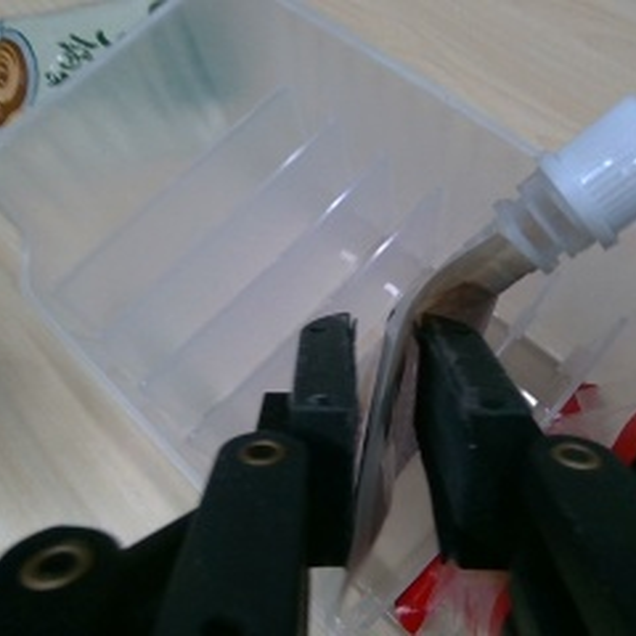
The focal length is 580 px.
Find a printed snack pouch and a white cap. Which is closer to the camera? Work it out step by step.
Printed snack pouch: at (3, 59), depth ≈ 31.8 cm
White cap: at (600, 181), depth ≈ 9.7 cm
Compare the depths: 9.7 < 31.8
Closer to the camera: white cap
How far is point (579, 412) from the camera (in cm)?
22.3
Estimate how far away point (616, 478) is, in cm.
6.5
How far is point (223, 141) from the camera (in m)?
0.23
